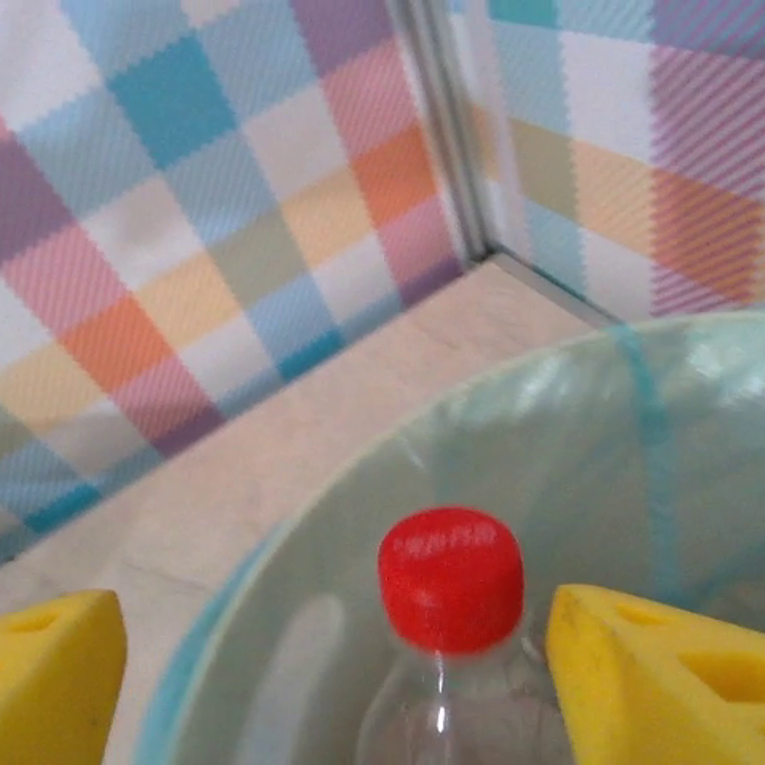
**Question:** In this photo, which edge of the liner at (716, 462) faces toward the red cap at (453, 582): right or left?
**Answer:** left

**Question:** Dragging both straight at the camera, does the red cap at (453, 582) reach it after the liner at (716, 462)?
**Answer:** no

**Question:** If this photo were converted to a disparity image with closer points shown lighter, which would be darker, the red cap at (453, 582) or the liner at (716, 462)?
**Answer:** the liner

**Question:** Rotate this picture by 180°. Which side is the liner at (716, 462) on relative to the red cap at (453, 582), right or left?
**Answer:** left

